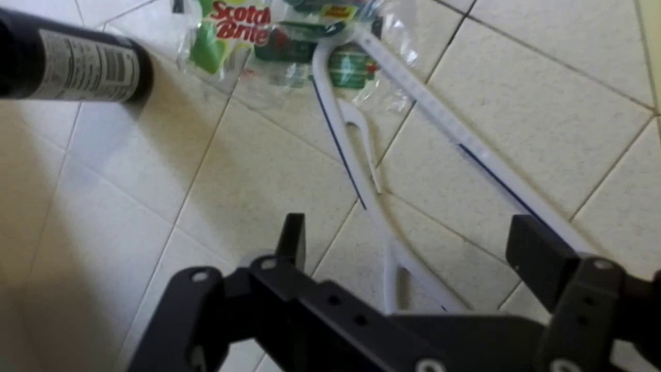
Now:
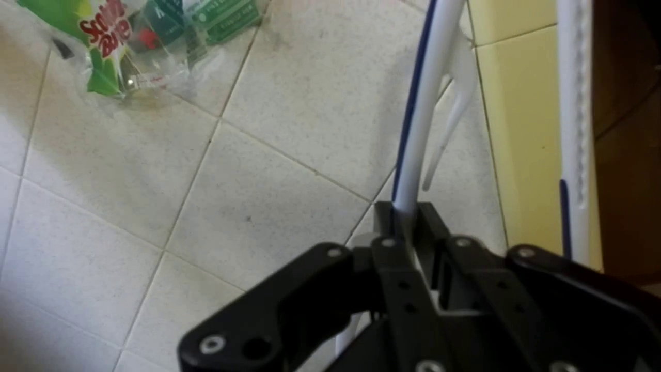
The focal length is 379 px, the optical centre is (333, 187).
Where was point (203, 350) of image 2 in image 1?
on the gripper
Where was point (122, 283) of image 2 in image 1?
hidden
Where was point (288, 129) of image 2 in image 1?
[439, 193]
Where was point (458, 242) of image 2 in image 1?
on the gripper
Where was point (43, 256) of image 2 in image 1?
hidden
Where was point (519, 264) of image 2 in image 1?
on the gripper
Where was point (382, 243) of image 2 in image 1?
on the gripper
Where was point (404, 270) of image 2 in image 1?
on the gripper
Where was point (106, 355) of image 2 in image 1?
out of view
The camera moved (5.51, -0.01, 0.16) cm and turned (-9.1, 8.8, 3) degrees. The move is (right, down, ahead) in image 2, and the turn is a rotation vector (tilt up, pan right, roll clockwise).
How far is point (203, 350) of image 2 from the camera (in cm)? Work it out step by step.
Same point in image 1: it moves with the camera, so can't triangulate
Depth by eye ≈ 8.2 cm
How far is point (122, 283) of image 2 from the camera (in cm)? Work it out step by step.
Same point in image 1: hidden, so can't triangulate
Depth by eye ≈ 29.0 cm
